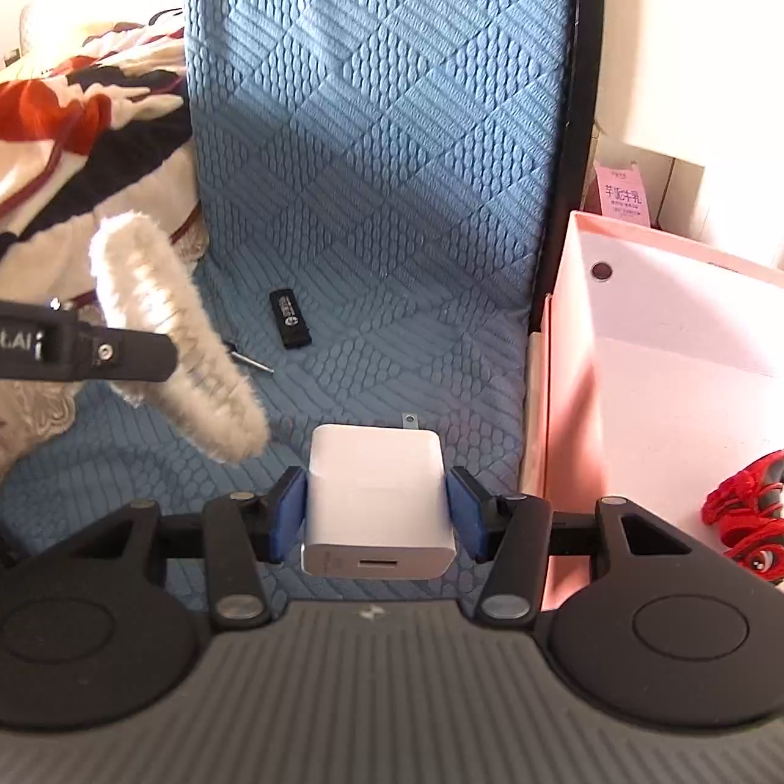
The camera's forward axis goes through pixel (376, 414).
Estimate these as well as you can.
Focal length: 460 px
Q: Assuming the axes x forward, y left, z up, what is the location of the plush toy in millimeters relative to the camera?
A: (201, -229, -85)
